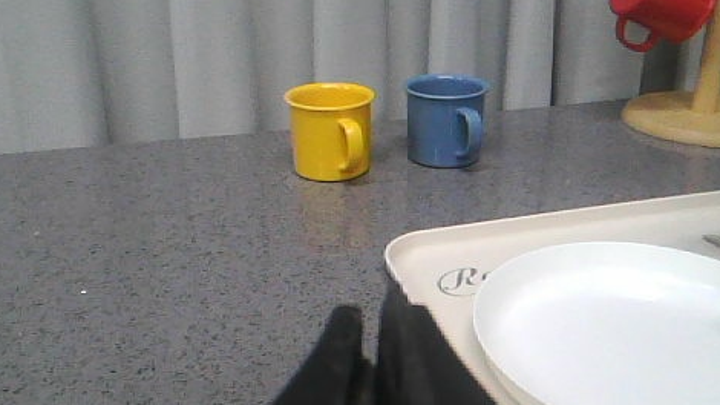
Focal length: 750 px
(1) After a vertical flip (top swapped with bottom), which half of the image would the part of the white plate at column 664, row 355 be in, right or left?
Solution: right
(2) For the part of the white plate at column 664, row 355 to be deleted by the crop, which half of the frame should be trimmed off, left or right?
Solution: right
